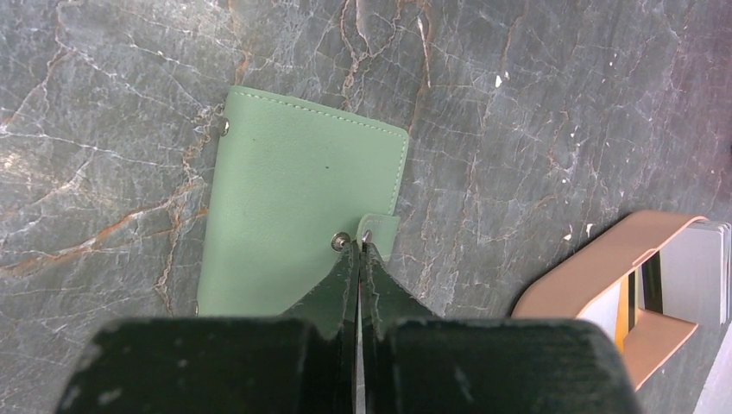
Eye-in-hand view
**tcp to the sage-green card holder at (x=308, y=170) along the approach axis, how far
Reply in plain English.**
The approach depth from the fingertips to the sage-green card holder at (x=308, y=170) is about 1.9 cm.

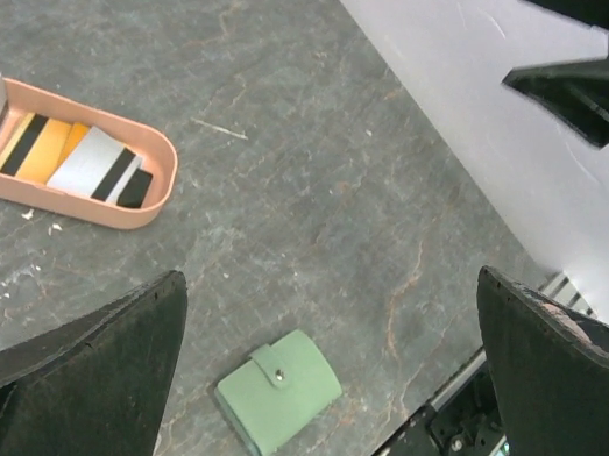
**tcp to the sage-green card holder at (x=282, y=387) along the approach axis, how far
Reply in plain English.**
The approach depth from the fingertips to the sage-green card holder at (x=282, y=387) is about 9.1 cm.

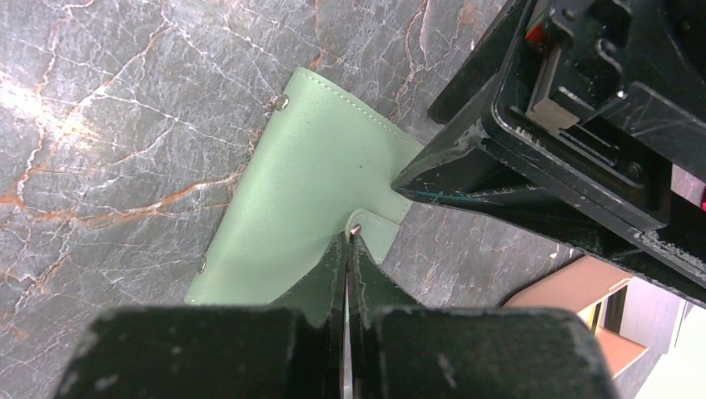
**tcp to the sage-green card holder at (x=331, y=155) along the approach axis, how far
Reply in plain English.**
The approach depth from the fingertips to the sage-green card holder at (x=331, y=155) is about 3.1 cm.

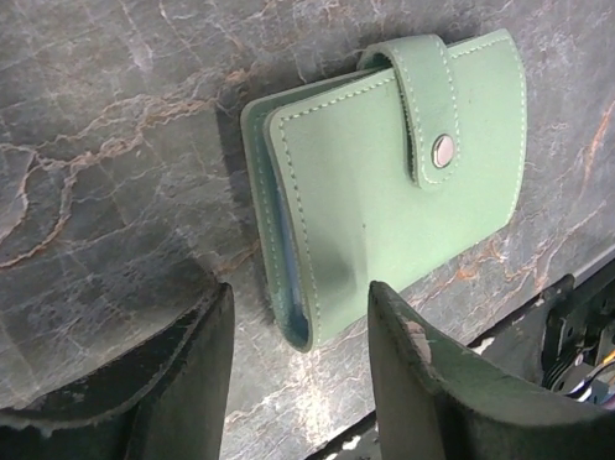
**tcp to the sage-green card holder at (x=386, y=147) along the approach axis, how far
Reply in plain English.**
The approach depth from the fingertips to the sage-green card holder at (x=386, y=147) is about 3.0 cm.

